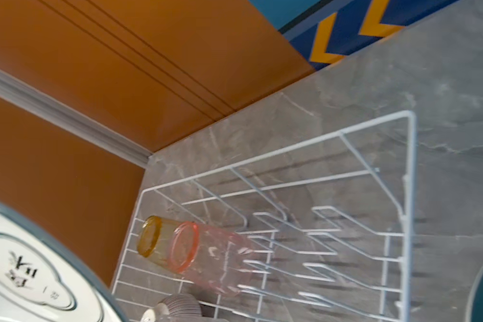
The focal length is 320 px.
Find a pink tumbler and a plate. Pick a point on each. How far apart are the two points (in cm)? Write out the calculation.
Pink tumbler: at (209, 251), depth ≈ 39.7 cm
Plate: at (40, 297), depth ≈ 22.2 cm
Gap across the image ≈ 11.2 cm
Depth gap = 39.7 − 22.2 = 17.5 cm
Distance = √(gap across the image² + depth gap²) = √(11.2² + 17.5²) = 20.8 cm
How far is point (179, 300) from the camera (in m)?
0.483
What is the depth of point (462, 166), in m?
0.294
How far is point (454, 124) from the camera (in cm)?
31.3
